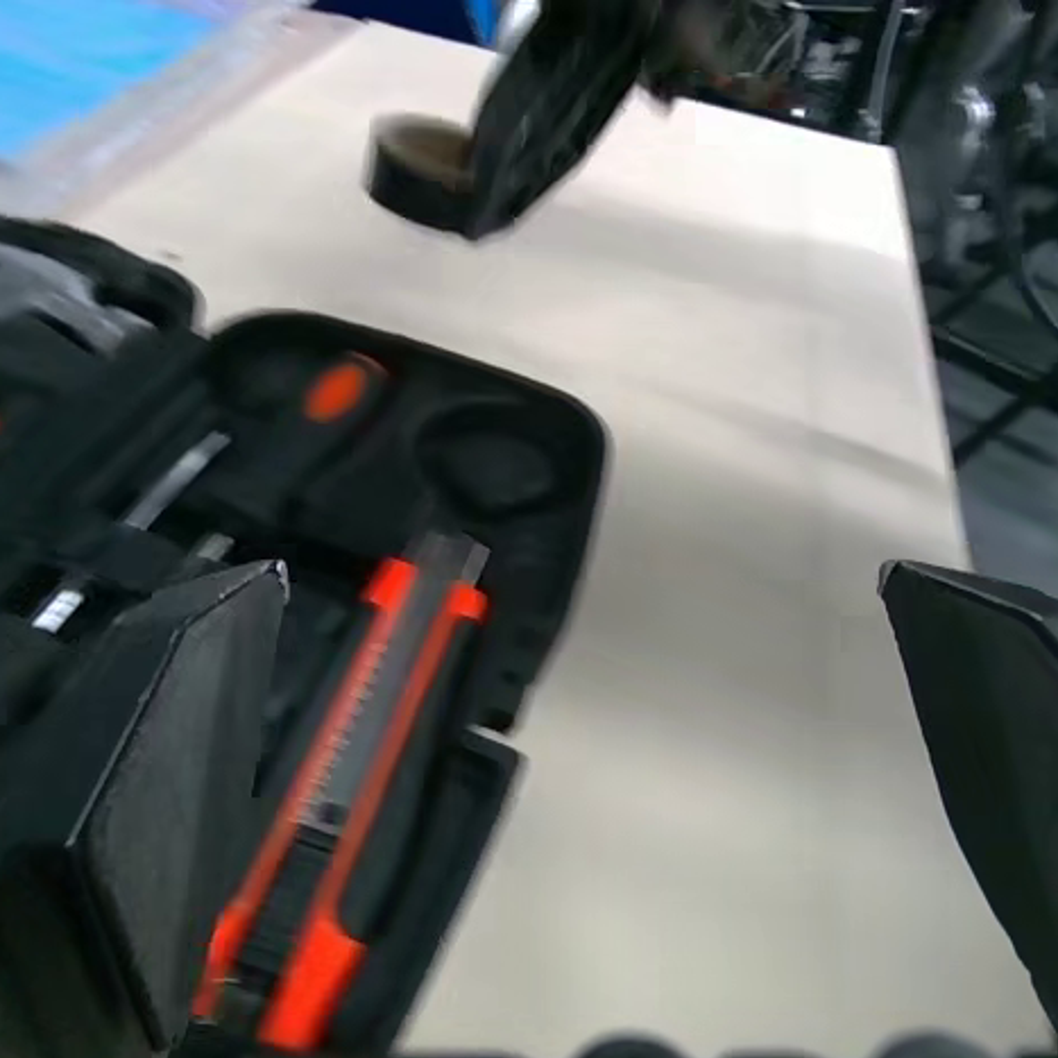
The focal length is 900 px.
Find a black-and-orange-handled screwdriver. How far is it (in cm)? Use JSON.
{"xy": [329, 862], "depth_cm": 17.7}
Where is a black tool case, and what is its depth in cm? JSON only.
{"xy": [84, 859], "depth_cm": 5.8}
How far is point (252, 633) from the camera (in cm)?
9.2
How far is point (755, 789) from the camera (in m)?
0.23
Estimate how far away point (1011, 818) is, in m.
0.08
